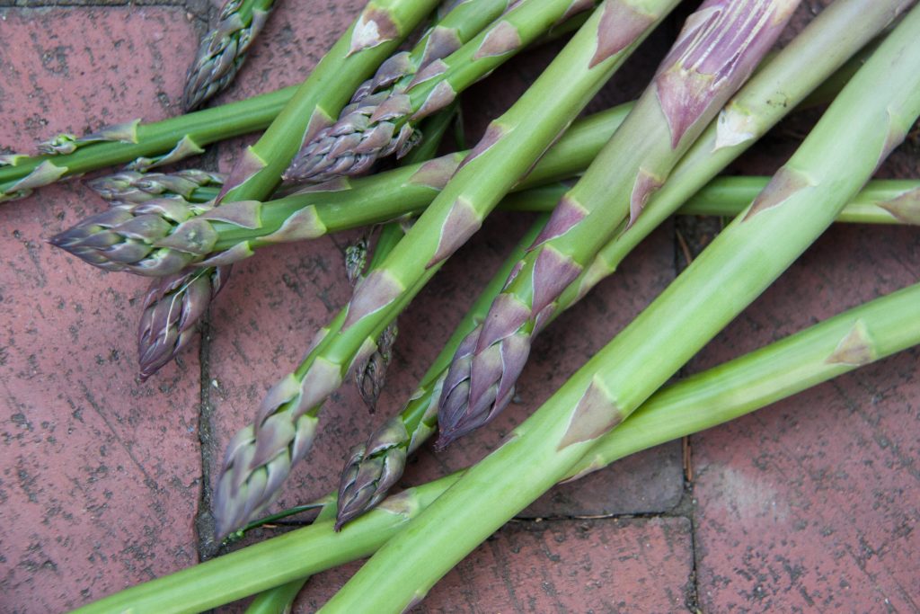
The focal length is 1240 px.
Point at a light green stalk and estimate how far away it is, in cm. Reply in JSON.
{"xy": [290, 216], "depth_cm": 26.3}
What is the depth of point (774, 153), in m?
0.298
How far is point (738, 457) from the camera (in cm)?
29.7
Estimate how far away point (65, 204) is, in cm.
30.3
